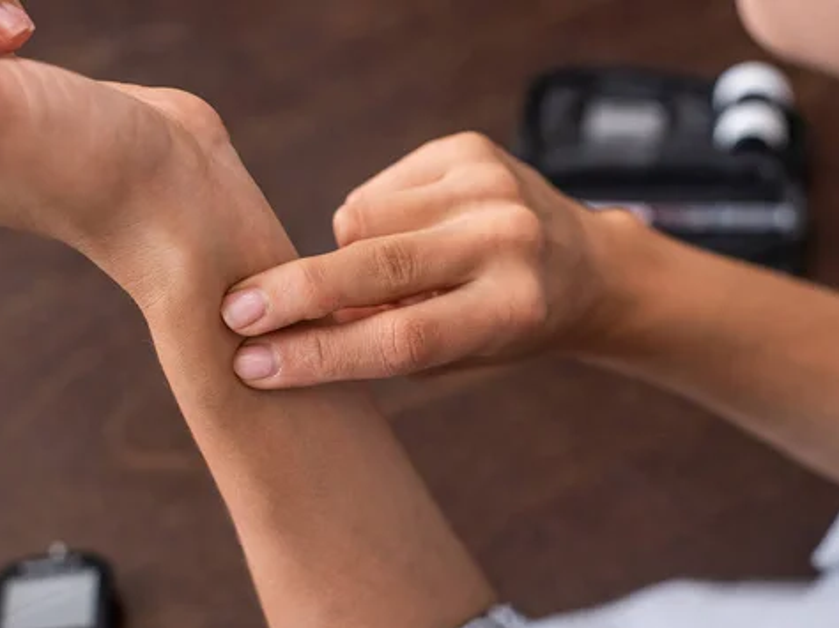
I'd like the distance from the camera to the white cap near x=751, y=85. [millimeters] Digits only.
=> 859
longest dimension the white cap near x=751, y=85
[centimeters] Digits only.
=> 4.0
